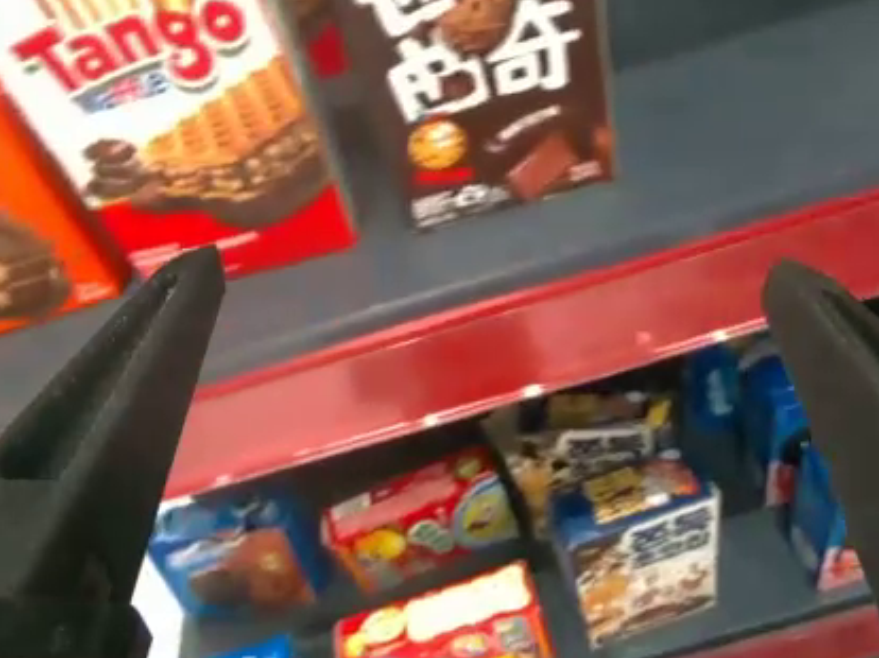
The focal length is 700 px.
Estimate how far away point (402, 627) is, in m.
0.480
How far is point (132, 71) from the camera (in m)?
0.242
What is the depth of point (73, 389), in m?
0.089
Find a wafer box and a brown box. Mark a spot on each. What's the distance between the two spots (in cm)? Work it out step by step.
Wafer box: pixel (128, 24), depth ≈ 23.2 cm
Brown box: pixel (468, 3), depth ≈ 23.8 cm
Difference across the image ≈ 11.4 cm
Depth difference = 23.8 − 23.2 = 0.6 cm
Straight-line distance = √(difference across the image² + depth difference²) = √(11.4² + 0.6²) = 11.4 cm
